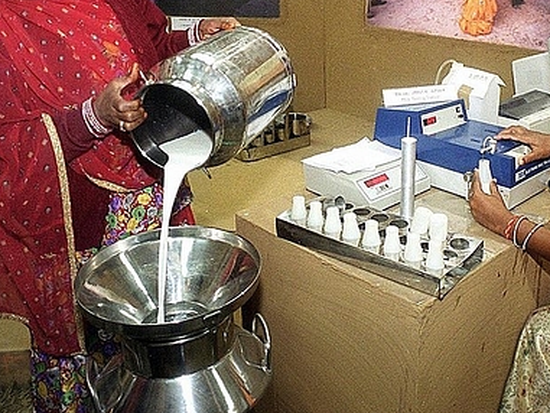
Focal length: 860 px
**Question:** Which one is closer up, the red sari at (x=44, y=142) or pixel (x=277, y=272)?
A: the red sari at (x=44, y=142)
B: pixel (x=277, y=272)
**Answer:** A

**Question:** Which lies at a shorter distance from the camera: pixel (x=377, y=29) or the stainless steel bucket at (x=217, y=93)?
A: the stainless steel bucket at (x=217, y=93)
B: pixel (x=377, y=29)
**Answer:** A

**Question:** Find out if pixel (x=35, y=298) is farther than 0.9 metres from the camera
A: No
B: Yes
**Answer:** B

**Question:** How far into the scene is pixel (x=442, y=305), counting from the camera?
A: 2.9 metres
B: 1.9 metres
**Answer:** B

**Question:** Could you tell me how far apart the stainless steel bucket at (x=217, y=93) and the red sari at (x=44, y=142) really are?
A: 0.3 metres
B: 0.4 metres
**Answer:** B

